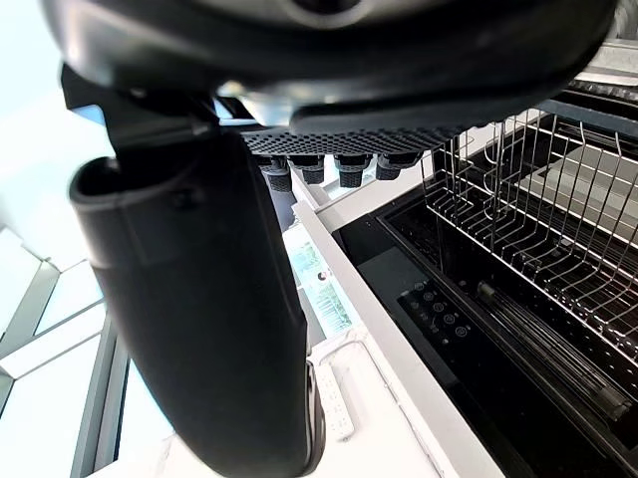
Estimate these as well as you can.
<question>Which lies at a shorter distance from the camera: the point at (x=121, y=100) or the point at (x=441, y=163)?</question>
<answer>point at (x=121, y=100)</answer>
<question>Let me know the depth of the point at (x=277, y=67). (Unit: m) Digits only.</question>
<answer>0.044</answer>
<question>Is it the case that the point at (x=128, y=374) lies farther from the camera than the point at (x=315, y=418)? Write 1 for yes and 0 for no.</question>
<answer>1</answer>
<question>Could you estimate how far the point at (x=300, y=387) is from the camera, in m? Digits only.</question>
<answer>0.070</answer>
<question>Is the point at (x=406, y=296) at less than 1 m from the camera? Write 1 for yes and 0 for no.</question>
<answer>1</answer>
